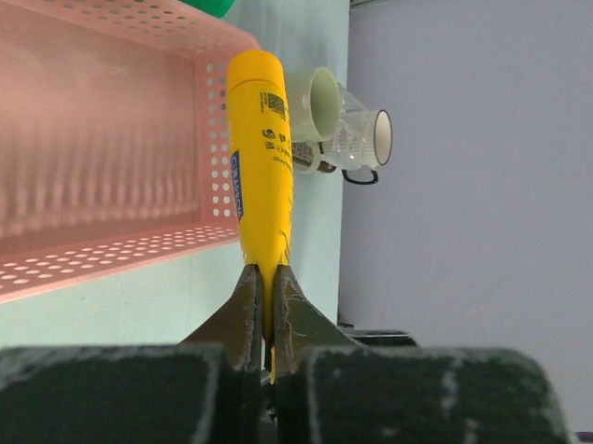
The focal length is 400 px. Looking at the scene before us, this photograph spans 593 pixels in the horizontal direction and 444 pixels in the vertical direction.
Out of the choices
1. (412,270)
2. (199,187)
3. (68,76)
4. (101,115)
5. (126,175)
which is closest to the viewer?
(68,76)

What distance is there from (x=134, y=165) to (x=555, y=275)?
72.5cm

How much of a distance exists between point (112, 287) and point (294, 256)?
0.348m

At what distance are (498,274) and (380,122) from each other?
37.2cm

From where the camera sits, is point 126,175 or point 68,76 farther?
point 126,175

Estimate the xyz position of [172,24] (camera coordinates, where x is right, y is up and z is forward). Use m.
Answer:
(-0.113, 0.179, 0.356)

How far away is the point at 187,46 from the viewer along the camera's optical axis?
41.0cm

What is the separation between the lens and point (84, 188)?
1.120 ft

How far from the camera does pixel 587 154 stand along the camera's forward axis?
0.705 m

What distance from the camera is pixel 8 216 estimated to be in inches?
11.36

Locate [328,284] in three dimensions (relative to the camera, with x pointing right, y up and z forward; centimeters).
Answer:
(6.2, -12.4, 79.9)

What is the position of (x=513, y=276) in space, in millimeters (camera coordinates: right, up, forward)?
(402, -102, 764)

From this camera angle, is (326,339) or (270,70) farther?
(270,70)

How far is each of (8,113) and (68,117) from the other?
0.154ft

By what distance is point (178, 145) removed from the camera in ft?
1.430

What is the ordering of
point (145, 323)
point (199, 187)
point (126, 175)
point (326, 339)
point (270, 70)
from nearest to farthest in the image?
point (326, 339)
point (270, 70)
point (126, 175)
point (145, 323)
point (199, 187)

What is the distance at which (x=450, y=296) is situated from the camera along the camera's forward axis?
2.679 feet

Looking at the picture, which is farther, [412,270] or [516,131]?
[412,270]

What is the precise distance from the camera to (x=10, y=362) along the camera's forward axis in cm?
3.2

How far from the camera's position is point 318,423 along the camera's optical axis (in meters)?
0.031

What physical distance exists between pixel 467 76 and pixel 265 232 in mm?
785

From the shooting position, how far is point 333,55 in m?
0.768

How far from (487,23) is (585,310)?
548 millimetres
